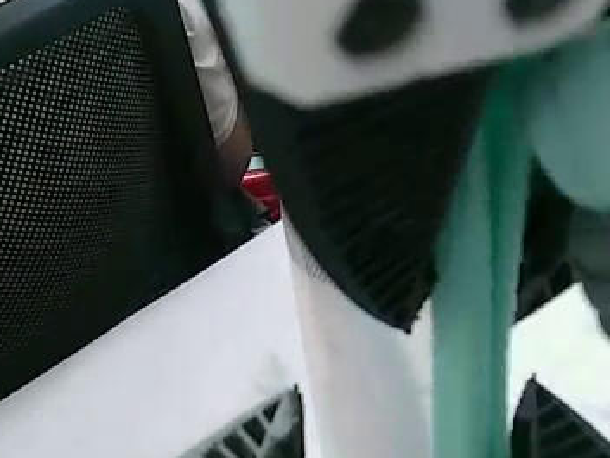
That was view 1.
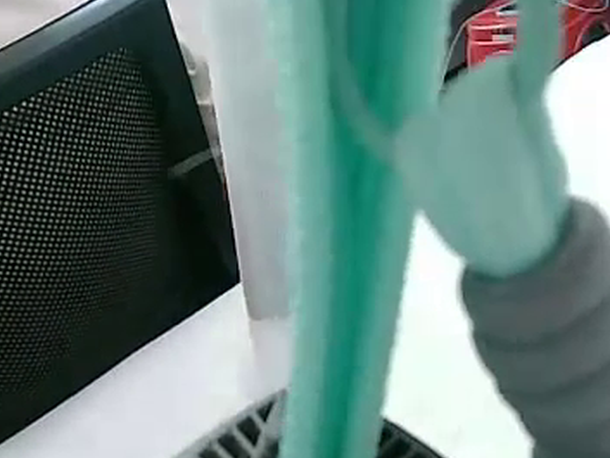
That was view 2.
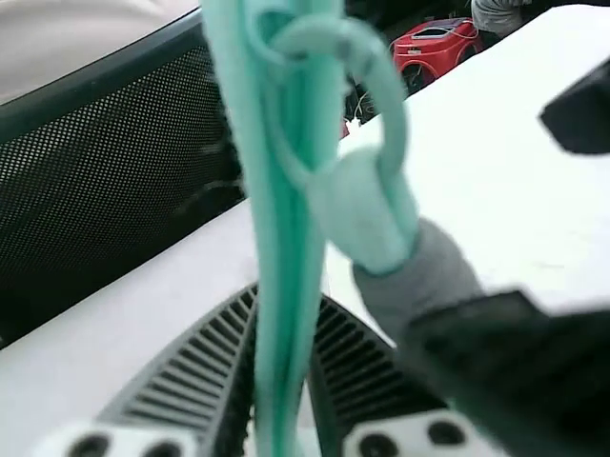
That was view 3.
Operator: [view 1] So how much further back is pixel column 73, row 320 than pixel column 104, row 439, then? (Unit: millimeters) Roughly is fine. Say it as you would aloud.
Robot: One hundred twenty-nine millimetres
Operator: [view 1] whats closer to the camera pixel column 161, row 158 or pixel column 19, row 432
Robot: Pixel column 19, row 432
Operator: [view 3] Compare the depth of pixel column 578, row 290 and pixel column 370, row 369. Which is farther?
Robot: Pixel column 578, row 290
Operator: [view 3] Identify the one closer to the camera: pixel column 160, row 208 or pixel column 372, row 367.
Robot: Pixel column 372, row 367
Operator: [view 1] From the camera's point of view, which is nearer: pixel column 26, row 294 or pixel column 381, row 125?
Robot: Pixel column 381, row 125
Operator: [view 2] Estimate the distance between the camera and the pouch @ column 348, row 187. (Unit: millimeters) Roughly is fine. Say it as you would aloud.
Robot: Seventy-nine millimetres
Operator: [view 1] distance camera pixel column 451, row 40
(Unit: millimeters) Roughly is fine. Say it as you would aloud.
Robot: Sixty-five millimetres
